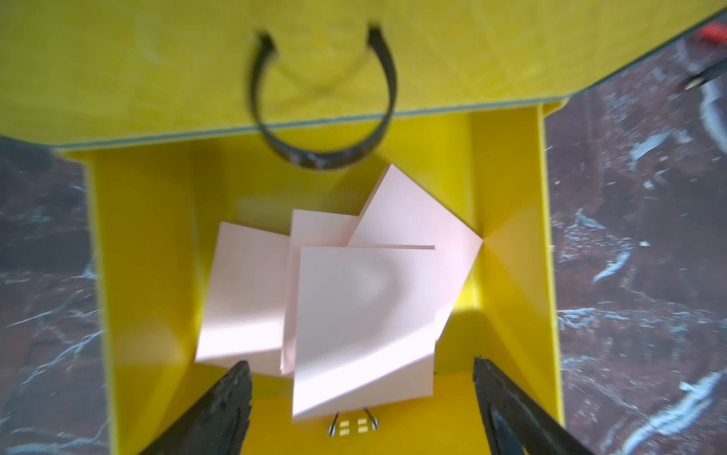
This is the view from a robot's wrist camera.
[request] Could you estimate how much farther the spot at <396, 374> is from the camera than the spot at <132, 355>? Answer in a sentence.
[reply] The difference in camera distance, the spot at <396, 374> minus the spot at <132, 355>, is 3.1 centimetres.
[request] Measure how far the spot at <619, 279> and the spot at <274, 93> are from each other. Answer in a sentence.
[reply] Measured in 3D, the distance from the spot at <619, 279> to the spot at <274, 93> is 24.7 centimetres.
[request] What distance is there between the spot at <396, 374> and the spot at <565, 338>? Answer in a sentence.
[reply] In the real scene, the spot at <396, 374> and the spot at <565, 338> are separated by 13.0 centimetres, point to point.
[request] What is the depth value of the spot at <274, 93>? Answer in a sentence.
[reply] In this image, the depth of the spot at <274, 93> is roughly 6.7 centimetres.
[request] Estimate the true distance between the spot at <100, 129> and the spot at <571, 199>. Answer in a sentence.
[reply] The spot at <100, 129> and the spot at <571, 199> sit about 24.8 centimetres from each other.
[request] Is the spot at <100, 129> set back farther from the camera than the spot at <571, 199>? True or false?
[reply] false
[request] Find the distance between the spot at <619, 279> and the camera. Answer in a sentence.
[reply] In camera coordinates, the spot at <619, 279> has a depth of 18.2 centimetres.
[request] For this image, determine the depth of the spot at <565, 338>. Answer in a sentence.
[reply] Along the camera's viewing axis, the spot at <565, 338> is 17.7 centimetres out.
